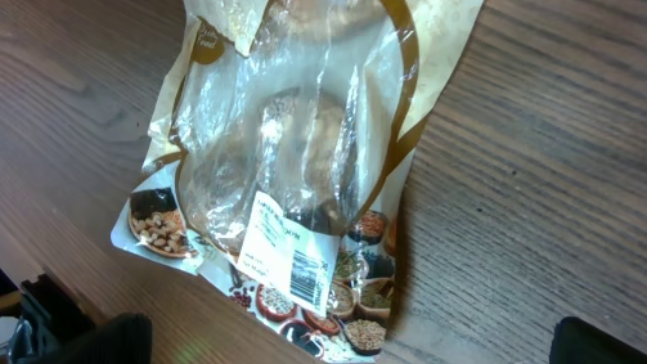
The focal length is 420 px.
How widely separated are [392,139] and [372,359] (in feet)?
0.309

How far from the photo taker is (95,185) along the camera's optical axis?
0.306m

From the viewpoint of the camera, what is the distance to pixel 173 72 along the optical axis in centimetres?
20.2

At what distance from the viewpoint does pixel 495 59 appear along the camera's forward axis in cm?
13.5

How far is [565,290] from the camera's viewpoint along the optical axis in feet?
0.454

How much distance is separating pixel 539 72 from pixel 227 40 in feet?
0.408

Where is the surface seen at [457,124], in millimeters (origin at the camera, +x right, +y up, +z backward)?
(49, 21, -148)

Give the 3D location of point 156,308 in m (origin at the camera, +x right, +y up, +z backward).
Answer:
(-0.116, -0.088, -0.299)

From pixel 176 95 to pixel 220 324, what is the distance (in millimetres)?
140

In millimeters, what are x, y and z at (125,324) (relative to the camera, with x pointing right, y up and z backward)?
(-41, -29, -89)

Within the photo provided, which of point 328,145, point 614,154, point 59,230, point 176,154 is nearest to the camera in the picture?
point 614,154

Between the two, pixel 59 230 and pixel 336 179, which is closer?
pixel 336 179

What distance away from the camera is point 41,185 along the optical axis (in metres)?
0.358

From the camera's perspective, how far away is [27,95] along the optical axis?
33.3 centimetres

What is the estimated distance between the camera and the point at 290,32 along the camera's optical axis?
0.152 metres

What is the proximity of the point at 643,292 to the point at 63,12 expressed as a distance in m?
0.340

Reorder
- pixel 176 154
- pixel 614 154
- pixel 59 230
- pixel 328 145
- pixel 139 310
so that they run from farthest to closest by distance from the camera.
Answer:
1. pixel 59 230
2. pixel 139 310
3. pixel 176 154
4. pixel 328 145
5. pixel 614 154

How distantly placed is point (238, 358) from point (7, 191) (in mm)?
296

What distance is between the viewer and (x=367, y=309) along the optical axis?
16.7cm

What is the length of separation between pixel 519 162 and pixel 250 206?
10.6 centimetres

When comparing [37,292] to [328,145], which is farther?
[37,292]

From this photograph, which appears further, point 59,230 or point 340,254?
point 59,230

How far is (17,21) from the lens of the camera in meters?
0.314
